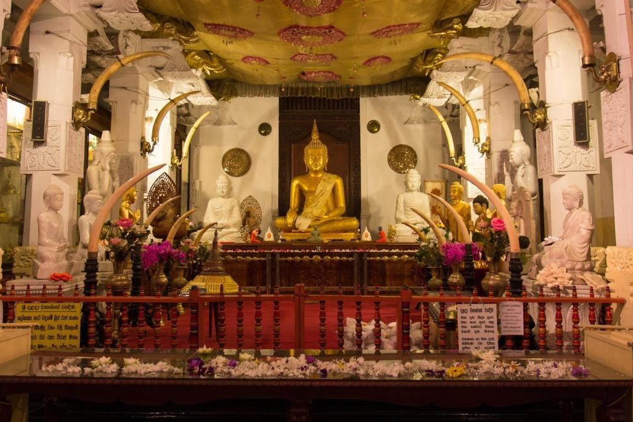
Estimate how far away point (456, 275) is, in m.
4.797
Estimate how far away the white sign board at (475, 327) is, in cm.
362.5
